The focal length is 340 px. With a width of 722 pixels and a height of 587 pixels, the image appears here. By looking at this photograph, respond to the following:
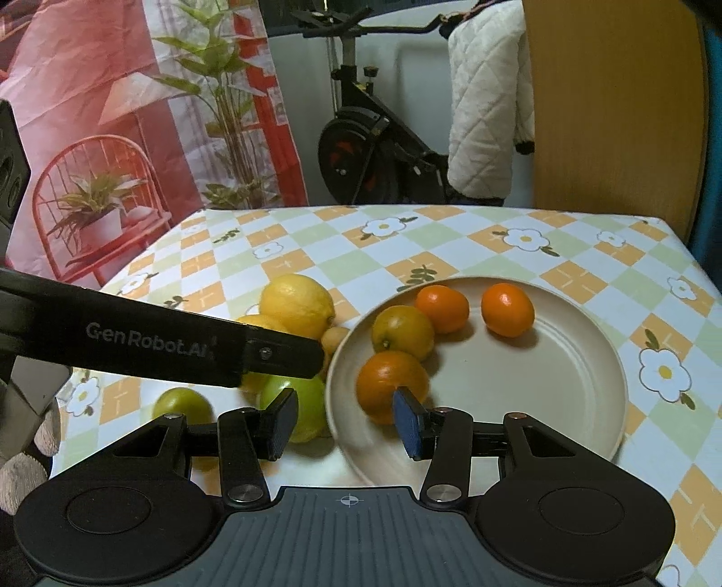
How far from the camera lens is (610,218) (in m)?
0.351

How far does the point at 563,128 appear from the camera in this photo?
1.324ft

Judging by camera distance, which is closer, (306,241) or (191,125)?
(306,241)

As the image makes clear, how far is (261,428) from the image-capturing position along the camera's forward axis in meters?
0.097

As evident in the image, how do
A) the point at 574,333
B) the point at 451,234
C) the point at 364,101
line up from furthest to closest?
1. the point at 364,101
2. the point at 451,234
3. the point at 574,333

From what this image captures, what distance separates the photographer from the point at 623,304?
0.233 metres

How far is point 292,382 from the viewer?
0.197 meters

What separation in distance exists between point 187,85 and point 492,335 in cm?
105.9

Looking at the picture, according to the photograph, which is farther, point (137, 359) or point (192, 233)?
point (192, 233)

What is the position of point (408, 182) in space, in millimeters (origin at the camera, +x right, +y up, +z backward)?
(226, 501, -1180)

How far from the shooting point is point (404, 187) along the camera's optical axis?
1.208m

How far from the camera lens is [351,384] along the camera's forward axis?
8.77 inches

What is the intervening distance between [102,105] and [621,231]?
46.61 inches

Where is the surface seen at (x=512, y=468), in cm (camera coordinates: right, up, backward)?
(3.7, -3.4, -6.4)

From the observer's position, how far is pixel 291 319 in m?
0.247

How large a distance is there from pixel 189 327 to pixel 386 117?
119.5 cm

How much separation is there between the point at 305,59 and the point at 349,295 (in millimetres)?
1481
